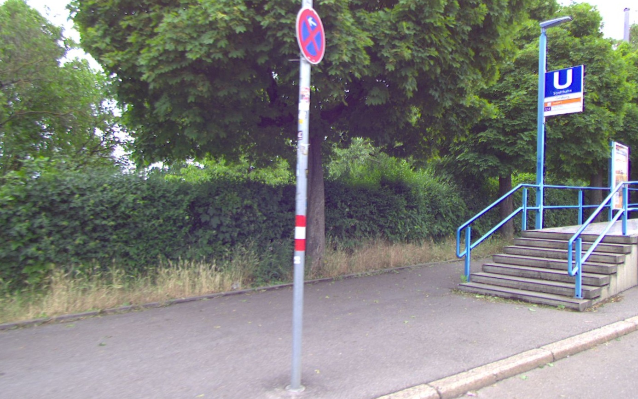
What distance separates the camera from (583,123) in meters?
11.7

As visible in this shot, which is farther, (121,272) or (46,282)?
(121,272)

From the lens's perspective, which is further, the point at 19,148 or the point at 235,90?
the point at 19,148

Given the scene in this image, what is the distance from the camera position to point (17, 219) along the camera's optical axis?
5.82 metres

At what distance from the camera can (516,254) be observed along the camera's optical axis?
8.05m

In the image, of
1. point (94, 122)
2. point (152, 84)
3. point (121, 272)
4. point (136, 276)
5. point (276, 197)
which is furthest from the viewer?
point (94, 122)

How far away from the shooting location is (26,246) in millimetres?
5827

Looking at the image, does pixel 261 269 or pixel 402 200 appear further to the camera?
pixel 402 200

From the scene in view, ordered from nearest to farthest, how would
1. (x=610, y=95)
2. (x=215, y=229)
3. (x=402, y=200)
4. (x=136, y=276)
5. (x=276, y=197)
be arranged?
(x=136, y=276) < (x=215, y=229) < (x=276, y=197) < (x=402, y=200) < (x=610, y=95)

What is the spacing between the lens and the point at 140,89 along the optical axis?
7037mm

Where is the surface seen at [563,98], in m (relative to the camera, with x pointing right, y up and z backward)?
(5.04, 2.01, -9.69)

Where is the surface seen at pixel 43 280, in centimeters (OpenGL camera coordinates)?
(-372, -106, -601)

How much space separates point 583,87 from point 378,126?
246 inches

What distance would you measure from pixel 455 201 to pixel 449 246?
2051 mm

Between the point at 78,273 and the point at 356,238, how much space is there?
597 centimetres

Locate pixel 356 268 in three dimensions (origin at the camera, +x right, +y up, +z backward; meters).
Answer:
(0.73, -1.31, -9.04)

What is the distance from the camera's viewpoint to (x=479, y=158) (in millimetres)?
12395

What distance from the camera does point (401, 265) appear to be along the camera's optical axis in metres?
9.78

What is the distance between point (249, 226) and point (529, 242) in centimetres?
520

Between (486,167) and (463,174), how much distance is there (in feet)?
9.00

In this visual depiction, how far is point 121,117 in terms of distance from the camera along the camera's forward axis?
25.9 feet

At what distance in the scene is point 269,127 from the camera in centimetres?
817

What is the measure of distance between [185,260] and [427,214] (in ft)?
23.5
